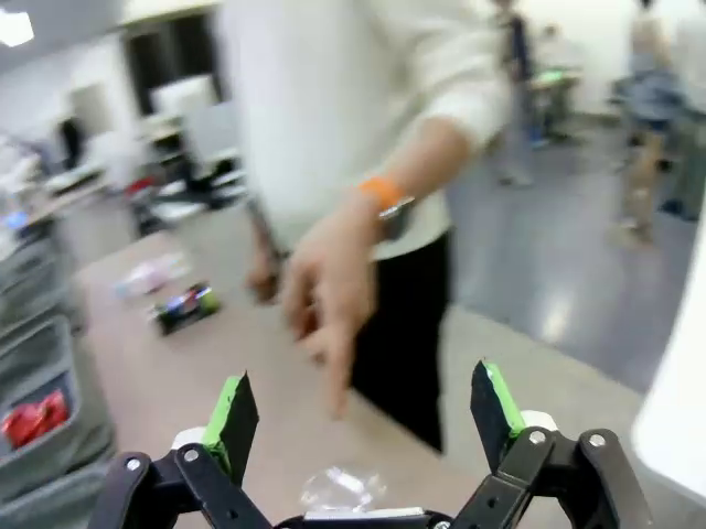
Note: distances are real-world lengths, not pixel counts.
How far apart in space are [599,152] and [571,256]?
7.536 ft

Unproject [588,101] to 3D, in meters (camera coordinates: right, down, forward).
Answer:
(2.579, -1.874, 3.596)

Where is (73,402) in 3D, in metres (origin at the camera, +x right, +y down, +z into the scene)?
(-0.418, 0.194, 0.482)

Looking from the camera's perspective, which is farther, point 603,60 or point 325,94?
point 603,60

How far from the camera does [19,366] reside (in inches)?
20.16

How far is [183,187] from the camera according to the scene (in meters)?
1.754

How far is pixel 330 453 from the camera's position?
0.388 meters

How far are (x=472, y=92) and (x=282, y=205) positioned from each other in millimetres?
289

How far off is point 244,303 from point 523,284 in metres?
1.726

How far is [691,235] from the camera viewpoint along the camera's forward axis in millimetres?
2094

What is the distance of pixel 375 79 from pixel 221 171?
1474 mm

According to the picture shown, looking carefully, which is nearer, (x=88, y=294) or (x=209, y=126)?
(x=88, y=294)

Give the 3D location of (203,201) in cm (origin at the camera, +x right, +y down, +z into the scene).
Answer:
(-61.8, -30.2, 159.2)

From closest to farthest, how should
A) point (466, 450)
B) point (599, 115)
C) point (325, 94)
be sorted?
point (325, 94) < point (466, 450) < point (599, 115)

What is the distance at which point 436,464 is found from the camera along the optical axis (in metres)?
0.358

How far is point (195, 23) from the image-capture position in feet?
16.403

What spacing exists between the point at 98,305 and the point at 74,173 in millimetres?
1776

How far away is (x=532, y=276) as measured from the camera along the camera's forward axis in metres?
2.044

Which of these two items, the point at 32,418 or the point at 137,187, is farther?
the point at 137,187

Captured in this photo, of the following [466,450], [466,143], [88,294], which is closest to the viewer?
[466,143]

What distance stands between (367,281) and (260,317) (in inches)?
13.30

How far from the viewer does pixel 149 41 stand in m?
4.672

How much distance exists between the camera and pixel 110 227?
4.277 meters
